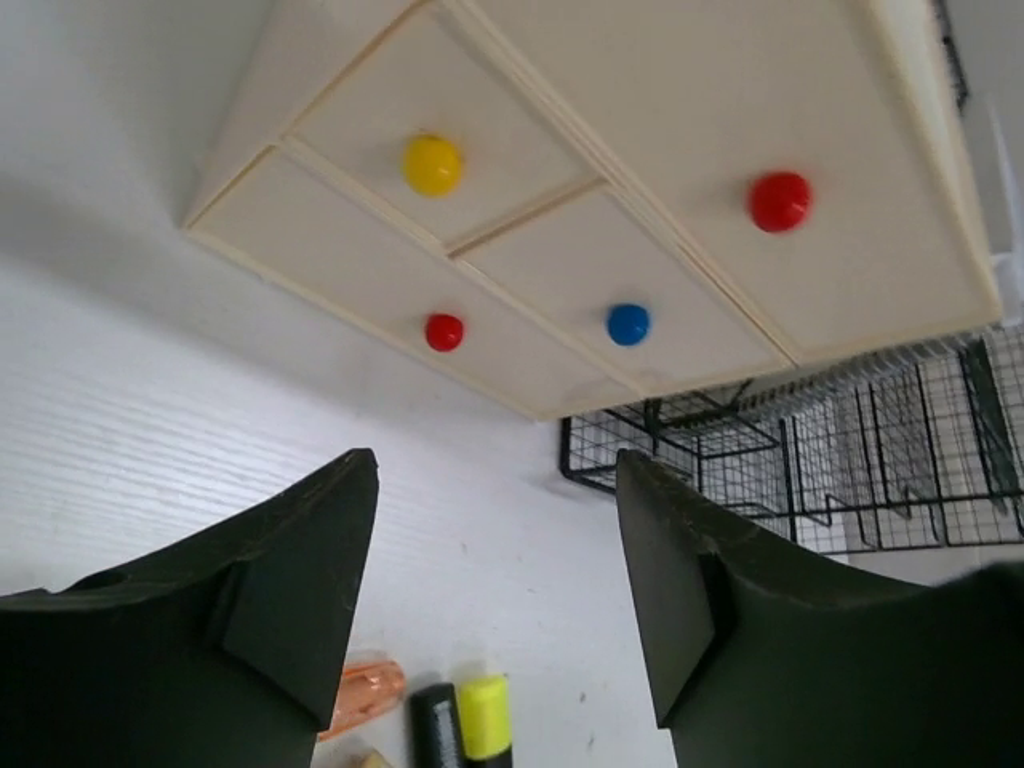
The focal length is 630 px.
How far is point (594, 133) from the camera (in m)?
0.186
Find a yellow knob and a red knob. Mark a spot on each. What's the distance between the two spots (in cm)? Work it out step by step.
Yellow knob: pixel (432, 164), depth ≈ 19.5 cm
Red knob: pixel (780, 200), depth ≈ 19.3 cm
Offset across the image ≈ 10.8 cm
Depth offset = 19.5 − 19.3 = 0.2 cm
Distance = √(offset across the image² + depth offset²) = √(10.8² + 0.2²) = 10.8 cm
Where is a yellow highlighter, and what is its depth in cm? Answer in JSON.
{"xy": [482, 696], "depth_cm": 30.5}
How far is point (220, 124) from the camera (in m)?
0.278
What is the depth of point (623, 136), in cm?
18.5
